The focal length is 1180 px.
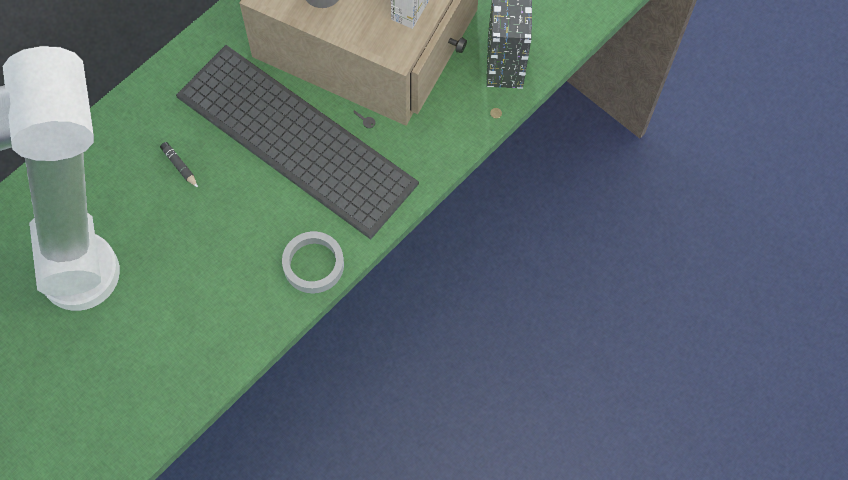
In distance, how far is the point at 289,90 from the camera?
6.730 feet

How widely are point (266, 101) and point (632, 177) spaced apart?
1.184m

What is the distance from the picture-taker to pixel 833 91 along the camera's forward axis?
3019 mm

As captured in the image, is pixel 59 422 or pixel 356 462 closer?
pixel 59 422

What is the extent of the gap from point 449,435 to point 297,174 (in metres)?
0.916

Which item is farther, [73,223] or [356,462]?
[356,462]

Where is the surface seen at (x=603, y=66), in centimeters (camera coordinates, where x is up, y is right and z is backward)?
(41.7, 43.2, -284.1)

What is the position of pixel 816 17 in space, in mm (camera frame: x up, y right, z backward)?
(585, 1031, -3104)

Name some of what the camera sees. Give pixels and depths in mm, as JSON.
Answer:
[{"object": "keyboard", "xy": [298, 141], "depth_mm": 2010}, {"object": "box", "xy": [508, 43], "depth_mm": 1940}]

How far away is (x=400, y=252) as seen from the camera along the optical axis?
2.836 metres

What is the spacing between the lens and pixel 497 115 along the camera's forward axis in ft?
6.725

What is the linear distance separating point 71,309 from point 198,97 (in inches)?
16.69

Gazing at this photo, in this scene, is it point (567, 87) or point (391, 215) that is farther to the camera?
point (567, 87)

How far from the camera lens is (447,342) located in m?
2.751

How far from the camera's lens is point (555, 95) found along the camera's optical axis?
3007 millimetres

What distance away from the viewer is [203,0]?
2.594 meters

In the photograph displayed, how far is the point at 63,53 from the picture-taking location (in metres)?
1.441

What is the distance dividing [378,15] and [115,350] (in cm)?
68.7
